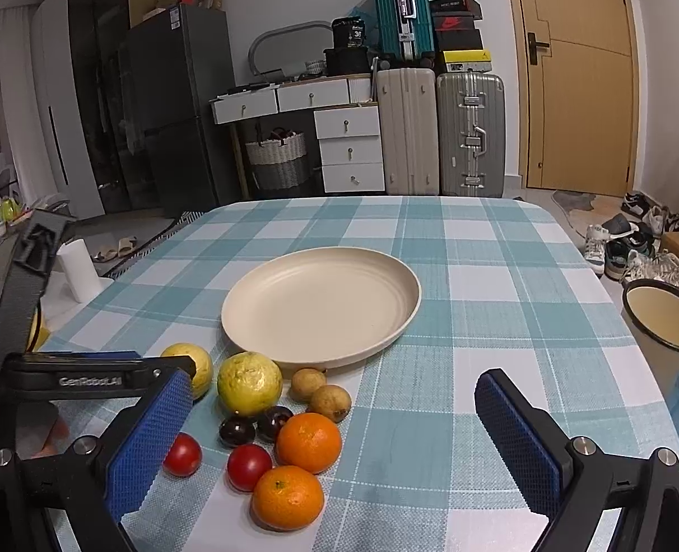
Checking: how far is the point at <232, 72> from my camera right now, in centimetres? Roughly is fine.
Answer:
201 centimetres
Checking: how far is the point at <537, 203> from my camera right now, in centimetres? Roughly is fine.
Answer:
176 centimetres
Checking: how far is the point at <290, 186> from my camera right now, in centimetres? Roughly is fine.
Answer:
193 centimetres
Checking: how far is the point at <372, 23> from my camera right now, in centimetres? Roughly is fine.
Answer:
149 centimetres
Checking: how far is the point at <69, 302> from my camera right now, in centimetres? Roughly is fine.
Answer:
62 centimetres
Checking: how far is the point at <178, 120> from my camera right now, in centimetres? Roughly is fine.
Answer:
181 centimetres
